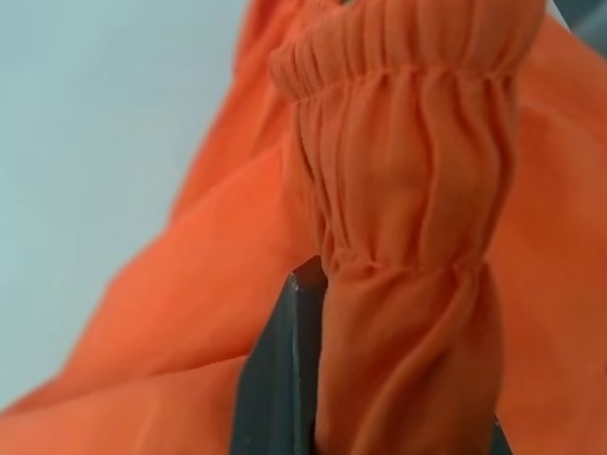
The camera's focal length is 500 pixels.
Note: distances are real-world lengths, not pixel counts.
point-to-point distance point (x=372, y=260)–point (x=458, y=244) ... 1.1 cm
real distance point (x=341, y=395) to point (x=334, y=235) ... 2.1 cm
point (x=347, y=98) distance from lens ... 6.8 cm
